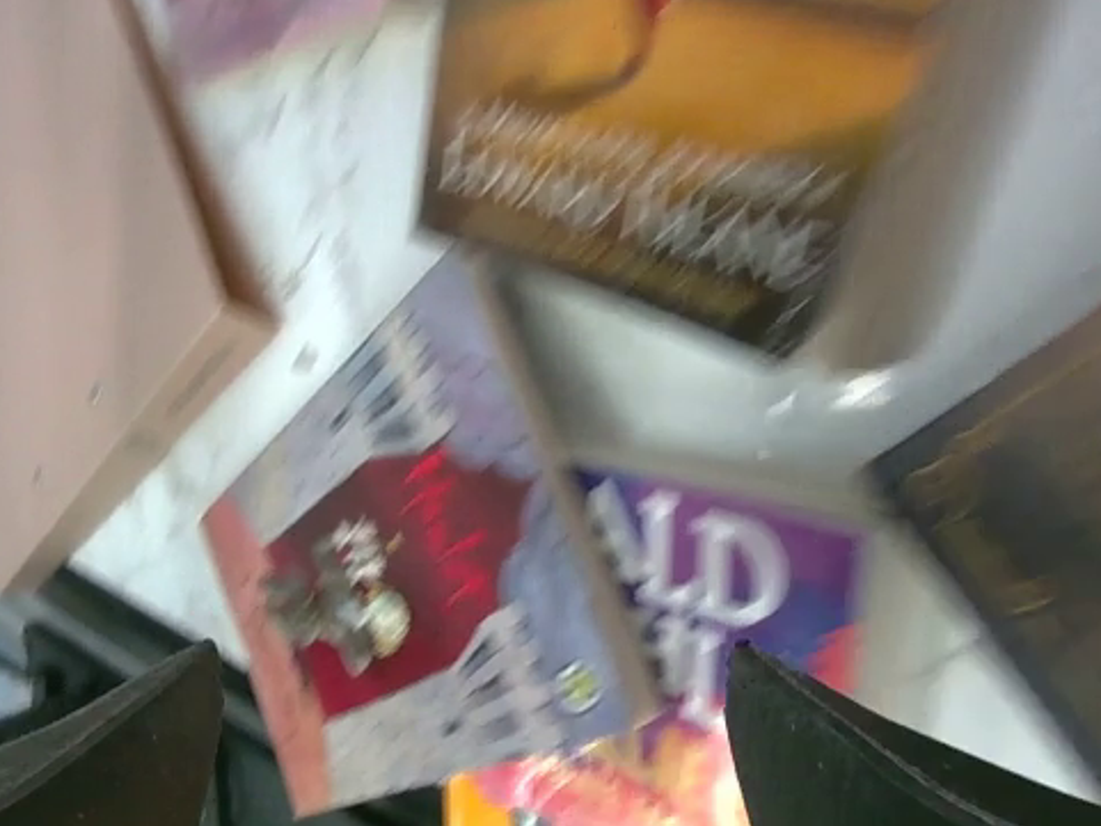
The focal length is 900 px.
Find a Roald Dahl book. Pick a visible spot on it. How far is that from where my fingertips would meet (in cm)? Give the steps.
Where the fingertips would meet: at (471, 669), depth: about 14.9 cm
Roald Dahl book: at (433, 628), depth: about 26.6 cm
Forward = object depth - fingertip depth = 26.6 - 14.9 = 11.7 cm
Right of the fingertips: about -1.3 cm
Down from the fingertips: about 0.4 cm
Straight-line distance = sqrt(forward^2 + right^2 + down^2) = sqrt(11.7^2 + (-1.3)^2 + 0.4^2) = 11.8 cm
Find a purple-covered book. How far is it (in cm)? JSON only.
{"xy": [225, 33], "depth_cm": 27.8}
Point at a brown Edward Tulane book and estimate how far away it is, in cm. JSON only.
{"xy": [1060, 490], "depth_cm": 15.3}
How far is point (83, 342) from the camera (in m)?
0.38
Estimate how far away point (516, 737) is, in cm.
24.5
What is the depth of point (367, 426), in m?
0.27
